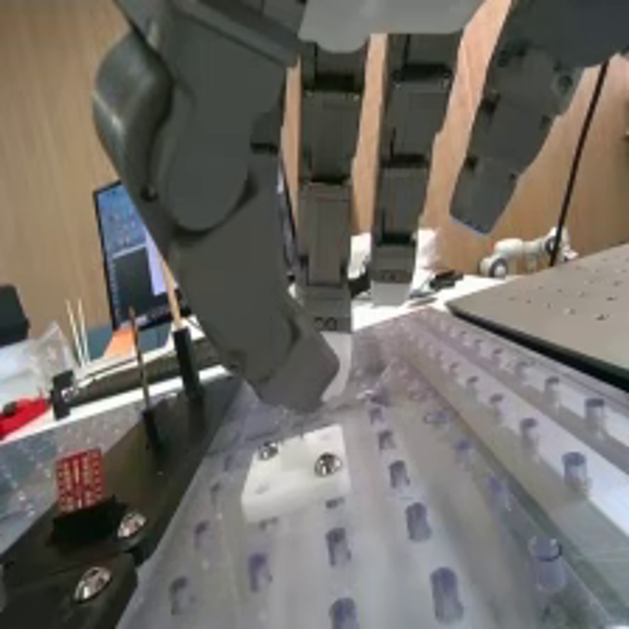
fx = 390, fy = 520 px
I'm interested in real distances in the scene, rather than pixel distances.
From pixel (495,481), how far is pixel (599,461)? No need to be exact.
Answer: Approximately 0.03 metres
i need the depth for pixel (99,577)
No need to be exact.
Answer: Approximately 0.12 metres
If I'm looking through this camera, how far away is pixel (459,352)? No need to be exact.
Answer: Approximately 0.23 metres
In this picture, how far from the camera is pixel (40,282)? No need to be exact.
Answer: Approximately 2.76 metres
